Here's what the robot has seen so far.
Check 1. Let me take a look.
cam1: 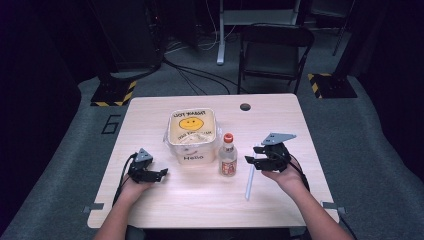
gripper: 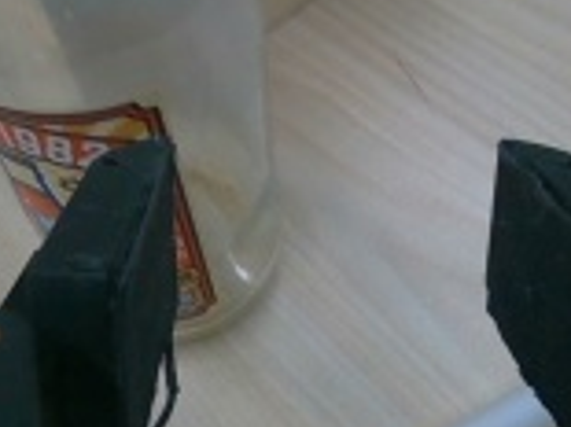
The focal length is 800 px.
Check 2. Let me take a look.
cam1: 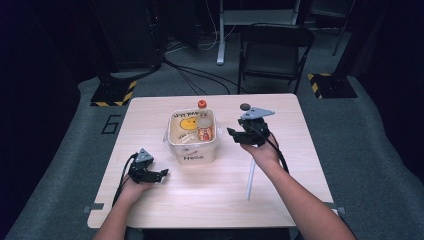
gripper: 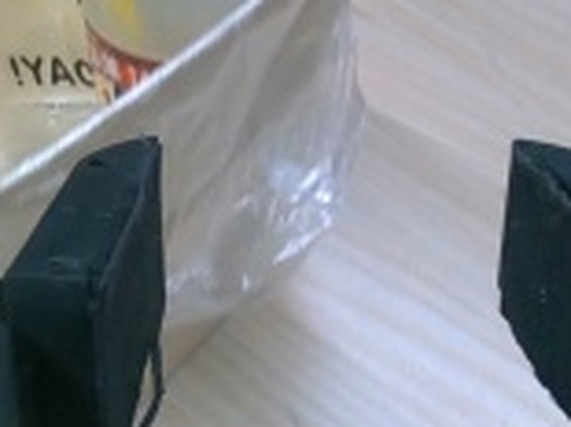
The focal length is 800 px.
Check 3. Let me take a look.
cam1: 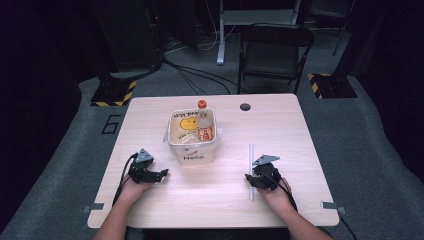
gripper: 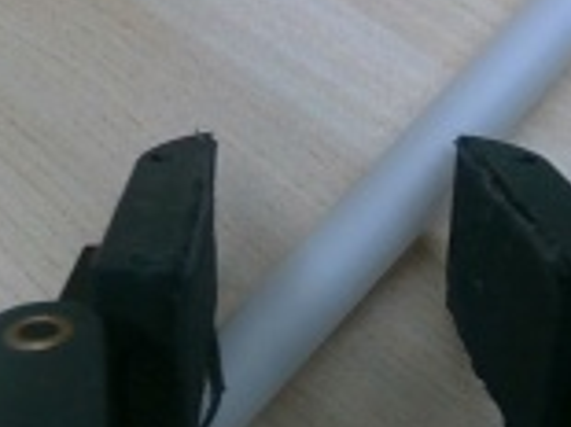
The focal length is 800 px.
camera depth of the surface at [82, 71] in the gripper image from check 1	129 mm
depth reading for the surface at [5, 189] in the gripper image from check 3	117 mm
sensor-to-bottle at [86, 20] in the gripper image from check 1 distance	123 mm
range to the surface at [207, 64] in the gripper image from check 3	125 mm
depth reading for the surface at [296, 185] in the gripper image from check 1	249 mm
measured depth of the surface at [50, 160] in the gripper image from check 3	119 mm
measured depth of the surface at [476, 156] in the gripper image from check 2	349 mm
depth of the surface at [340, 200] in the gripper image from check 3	112 mm
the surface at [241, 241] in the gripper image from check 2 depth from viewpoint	221 mm
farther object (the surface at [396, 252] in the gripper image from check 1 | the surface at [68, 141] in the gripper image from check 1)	the surface at [396, 252] in the gripper image from check 1
